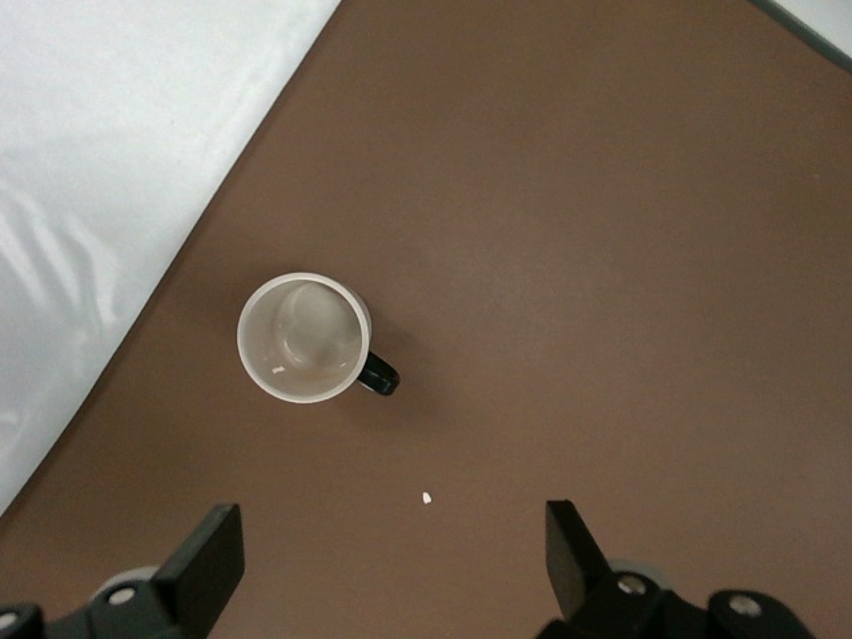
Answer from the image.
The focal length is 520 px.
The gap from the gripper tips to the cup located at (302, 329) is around 310 millimetres.
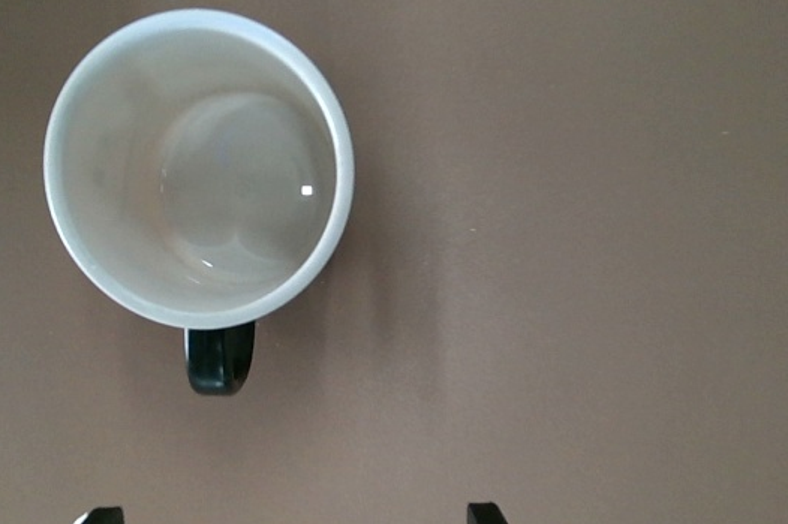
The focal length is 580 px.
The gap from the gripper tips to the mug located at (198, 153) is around 166 millimetres.
